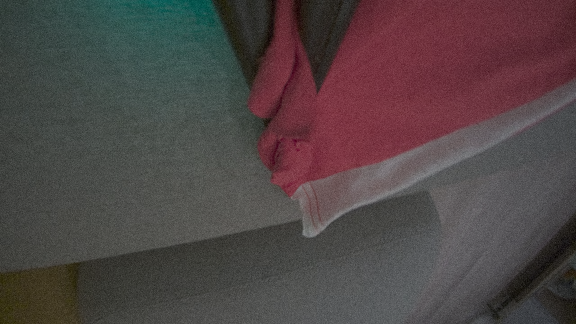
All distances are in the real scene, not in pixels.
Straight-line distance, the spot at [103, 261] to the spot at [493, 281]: 246.0 centimetres.
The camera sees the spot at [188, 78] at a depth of 9.5 centimetres.
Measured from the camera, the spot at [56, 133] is 9.7 centimetres away.
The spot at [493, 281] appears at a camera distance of 163.2 centimetres.
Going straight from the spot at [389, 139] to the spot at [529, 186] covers 142.1 centimetres.
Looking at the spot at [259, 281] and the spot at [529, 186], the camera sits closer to the spot at [259, 281].
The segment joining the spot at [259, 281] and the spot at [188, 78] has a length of 26.9 centimetres.
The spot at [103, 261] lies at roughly 28.3 centimetres from the camera.
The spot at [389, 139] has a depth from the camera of 12.6 centimetres.
